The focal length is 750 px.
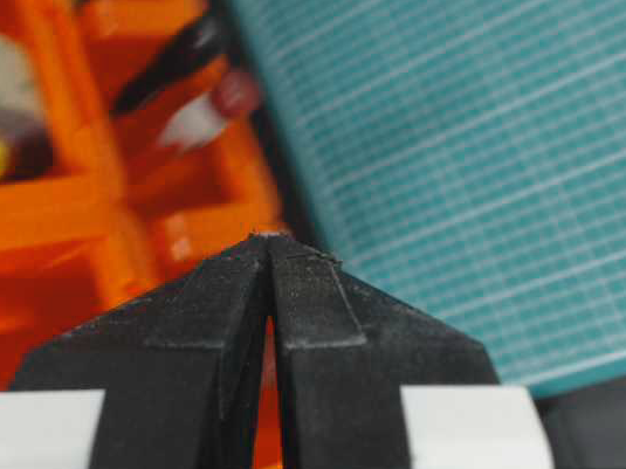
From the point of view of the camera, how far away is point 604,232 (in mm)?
401

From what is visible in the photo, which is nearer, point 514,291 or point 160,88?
point 160,88

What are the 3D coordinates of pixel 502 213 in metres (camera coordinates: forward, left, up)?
(0.424, -0.107, 0.012)

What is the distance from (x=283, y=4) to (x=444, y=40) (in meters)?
0.12

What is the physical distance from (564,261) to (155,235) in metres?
0.23

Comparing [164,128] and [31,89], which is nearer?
[31,89]

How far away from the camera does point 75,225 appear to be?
21.8 centimetres

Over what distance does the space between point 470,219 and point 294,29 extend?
17.4cm

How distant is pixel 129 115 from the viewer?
0.34m

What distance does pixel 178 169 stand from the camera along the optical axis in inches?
13.39

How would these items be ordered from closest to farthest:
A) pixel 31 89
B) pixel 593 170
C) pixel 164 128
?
1. pixel 31 89
2. pixel 164 128
3. pixel 593 170

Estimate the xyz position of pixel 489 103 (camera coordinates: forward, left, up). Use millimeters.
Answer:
(431, -102, 76)

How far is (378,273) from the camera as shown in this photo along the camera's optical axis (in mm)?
455

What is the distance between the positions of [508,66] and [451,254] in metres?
0.11

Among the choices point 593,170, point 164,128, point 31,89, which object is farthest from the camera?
point 593,170

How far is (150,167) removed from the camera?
1.108 feet

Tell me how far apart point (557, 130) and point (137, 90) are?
22.8 cm

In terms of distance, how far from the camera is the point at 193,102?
1.022 feet

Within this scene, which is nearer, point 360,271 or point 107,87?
point 107,87

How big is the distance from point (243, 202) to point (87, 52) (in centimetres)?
9.3

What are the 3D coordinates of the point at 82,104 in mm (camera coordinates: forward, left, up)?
(237, 75, 42)

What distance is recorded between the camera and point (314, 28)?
0.48 meters

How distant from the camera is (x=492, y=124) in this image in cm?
43.0
